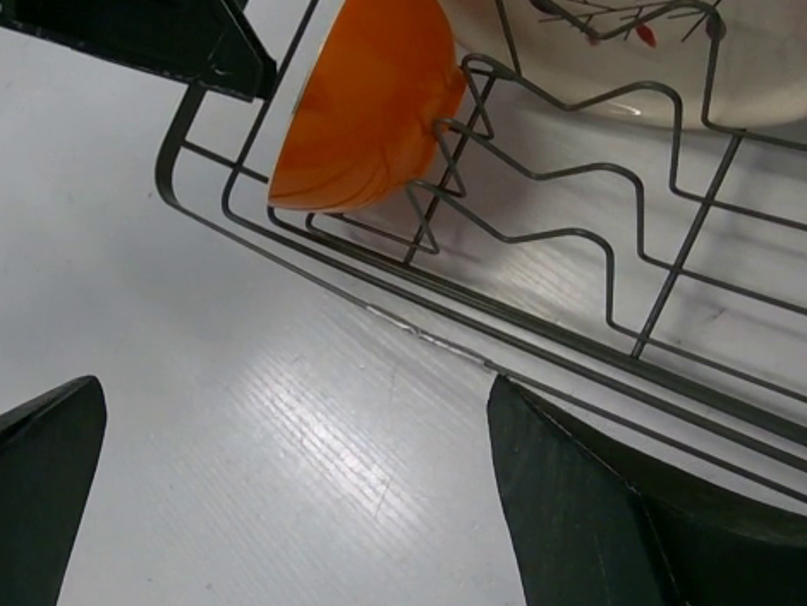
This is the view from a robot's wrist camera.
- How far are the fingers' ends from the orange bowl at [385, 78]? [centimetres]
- Approximately 15.0 centimetres.
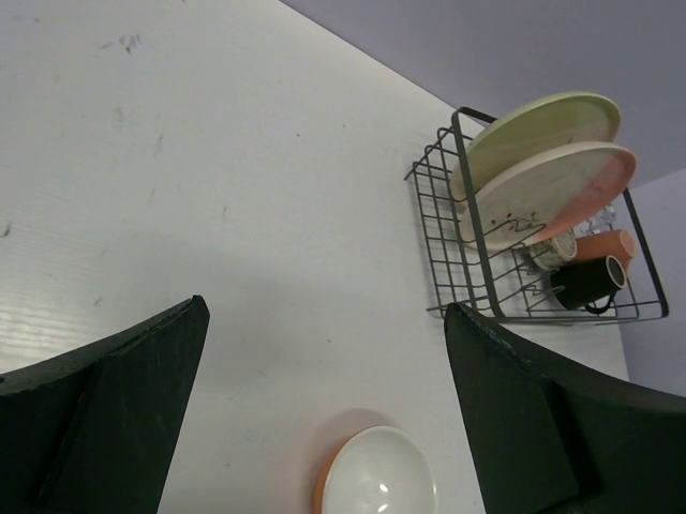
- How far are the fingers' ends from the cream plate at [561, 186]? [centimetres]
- Approximately 44.1 centimetres.
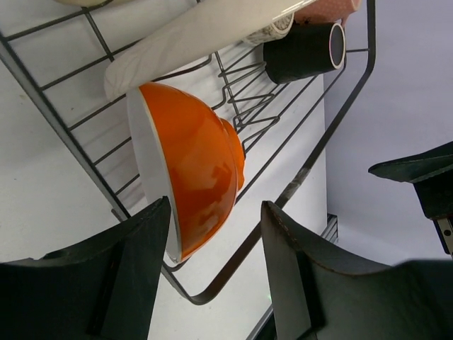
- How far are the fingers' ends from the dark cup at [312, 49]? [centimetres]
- Approximately 24.1 centimetres.
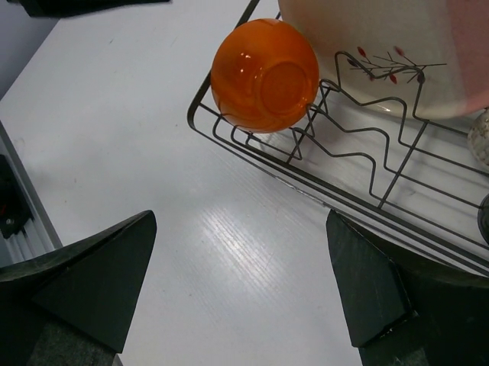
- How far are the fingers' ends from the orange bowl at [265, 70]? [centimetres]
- Approximately 16.3 centimetres.
